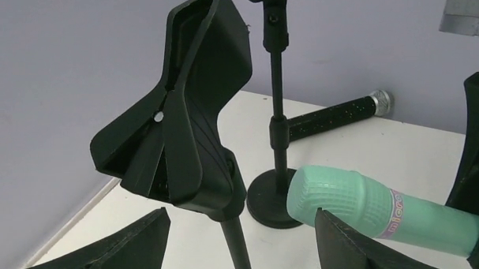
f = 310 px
To be level with the stand at (267, 195), the gripper must still advance 20 cm.
The axial distance from the jaws to the mint-green microphone at (383, 213) is 3 cm.
To center on the stand at (267, 195), the arm must translate right.
The TCP must translate sideways to align with the mint-green microphone at (383, 213), by 9 cm to the right.
